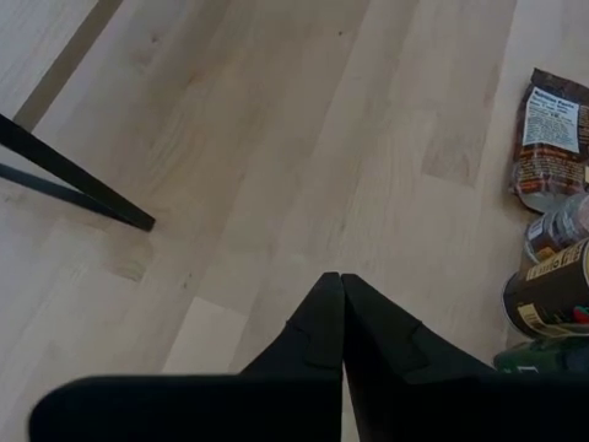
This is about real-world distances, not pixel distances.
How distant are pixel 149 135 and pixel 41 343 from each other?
178 millimetres

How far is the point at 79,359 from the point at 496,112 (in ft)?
1.221

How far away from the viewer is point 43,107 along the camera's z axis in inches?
7.28

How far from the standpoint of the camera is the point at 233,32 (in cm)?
37.3

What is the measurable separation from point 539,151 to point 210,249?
25.7 centimetres

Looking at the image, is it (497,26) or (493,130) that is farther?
(497,26)

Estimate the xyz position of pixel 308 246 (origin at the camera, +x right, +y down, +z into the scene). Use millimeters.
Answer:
(11, 19, 296)

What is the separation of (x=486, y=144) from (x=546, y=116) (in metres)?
0.050

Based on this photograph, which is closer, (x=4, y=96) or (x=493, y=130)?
(x=4, y=96)

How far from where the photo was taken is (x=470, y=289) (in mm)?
276

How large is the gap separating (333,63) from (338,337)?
0.326 meters

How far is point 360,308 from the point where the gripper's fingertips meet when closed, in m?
0.027

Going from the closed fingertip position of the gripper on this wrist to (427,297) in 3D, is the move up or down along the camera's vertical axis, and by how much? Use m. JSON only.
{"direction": "down", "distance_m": 0.034}

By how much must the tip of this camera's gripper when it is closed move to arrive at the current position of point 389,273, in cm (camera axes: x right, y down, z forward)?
(5.5, 1.7, 17.6)

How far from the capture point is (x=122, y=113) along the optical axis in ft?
1.152

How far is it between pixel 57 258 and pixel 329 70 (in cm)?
27.0

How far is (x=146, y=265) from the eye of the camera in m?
0.301

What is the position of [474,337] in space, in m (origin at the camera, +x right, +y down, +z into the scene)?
(0.123, 0.079, 0.265)

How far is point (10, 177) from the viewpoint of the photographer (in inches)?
13.25

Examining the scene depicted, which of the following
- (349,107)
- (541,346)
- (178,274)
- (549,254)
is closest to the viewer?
(541,346)

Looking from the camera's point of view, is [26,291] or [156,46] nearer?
[26,291]

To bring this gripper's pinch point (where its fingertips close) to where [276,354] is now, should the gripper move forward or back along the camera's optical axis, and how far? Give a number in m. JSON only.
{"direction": "back", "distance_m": 0.045}

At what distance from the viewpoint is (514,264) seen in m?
0.280

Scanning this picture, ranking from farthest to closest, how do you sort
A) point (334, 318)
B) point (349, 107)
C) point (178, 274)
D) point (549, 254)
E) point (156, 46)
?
point (156, 46)
point (349, 107)
point (178, 274)
point (549, 254)
point (334, 318)

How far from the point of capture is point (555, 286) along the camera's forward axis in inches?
8.11

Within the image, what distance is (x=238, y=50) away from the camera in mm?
365

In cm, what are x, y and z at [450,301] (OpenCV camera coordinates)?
(11.0, 5.6, 27.4)
